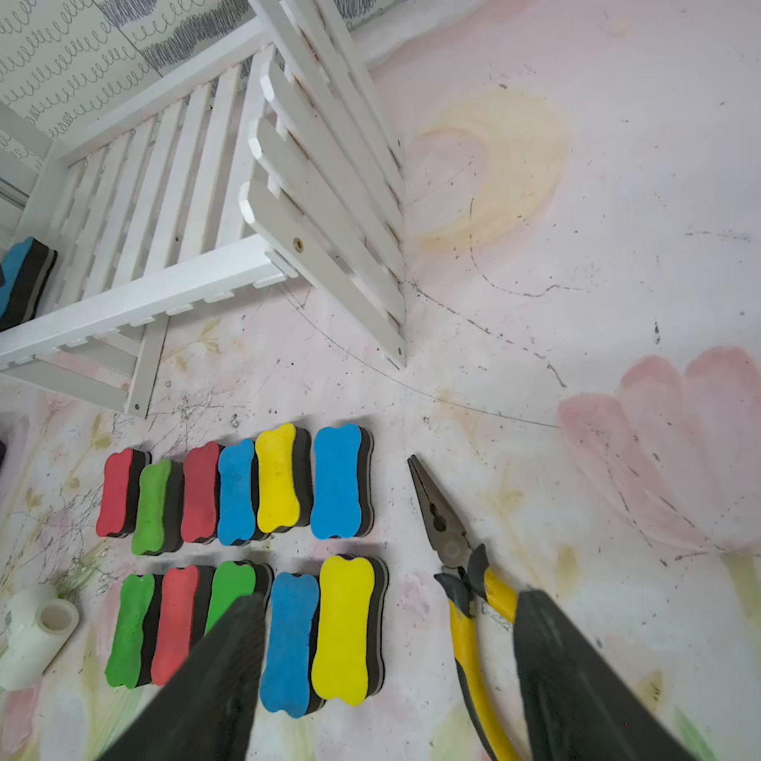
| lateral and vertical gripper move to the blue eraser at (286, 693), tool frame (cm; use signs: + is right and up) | [-6.0, -18.5] |
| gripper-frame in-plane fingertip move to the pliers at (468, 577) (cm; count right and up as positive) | [4.6, -11.3] |
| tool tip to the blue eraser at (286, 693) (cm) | 21.2 |
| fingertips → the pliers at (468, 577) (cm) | 16.0 |
